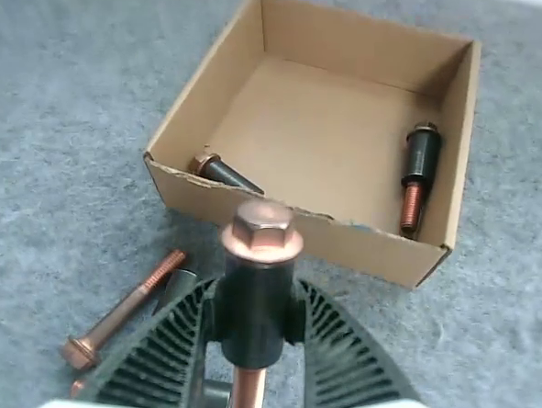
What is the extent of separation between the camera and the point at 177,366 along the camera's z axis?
87mm

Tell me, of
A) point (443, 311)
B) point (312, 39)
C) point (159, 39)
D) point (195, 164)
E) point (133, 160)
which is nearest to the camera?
point (443, 311)

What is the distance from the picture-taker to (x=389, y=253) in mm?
197

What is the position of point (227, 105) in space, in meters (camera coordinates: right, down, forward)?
(-0.029, -0.067, 0.282)

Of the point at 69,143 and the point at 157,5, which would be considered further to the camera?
the point at 157,5

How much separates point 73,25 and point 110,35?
0.114 ft

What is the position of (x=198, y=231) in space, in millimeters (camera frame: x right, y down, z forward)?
(-42, 16, 241)

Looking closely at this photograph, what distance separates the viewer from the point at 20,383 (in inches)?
7.74

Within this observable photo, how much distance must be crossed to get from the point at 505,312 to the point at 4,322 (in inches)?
10.18

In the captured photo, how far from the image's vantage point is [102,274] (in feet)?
0.74

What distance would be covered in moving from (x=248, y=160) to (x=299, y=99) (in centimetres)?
6.5

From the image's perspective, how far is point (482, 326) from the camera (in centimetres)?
21.2

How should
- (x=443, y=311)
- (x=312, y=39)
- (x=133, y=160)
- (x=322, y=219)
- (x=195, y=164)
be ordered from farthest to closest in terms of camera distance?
1. (x=312, y=39)
2. (x=133, y=160)
3. (x=195, y=164)
4. (x=443, y=311)
5. (x=322, y=219)

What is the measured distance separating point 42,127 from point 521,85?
0.34m

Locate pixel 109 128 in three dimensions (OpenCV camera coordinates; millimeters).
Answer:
(-108, -51, 282)

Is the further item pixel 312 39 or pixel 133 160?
pixel 312 39

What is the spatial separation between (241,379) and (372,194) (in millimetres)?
161

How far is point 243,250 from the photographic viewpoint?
0.321 feet

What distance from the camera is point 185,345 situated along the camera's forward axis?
9.3 cm

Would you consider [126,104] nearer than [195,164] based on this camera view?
No

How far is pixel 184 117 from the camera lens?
0.23 m

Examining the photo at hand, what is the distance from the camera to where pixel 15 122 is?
0.930 ft

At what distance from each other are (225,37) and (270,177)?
0.289 feet
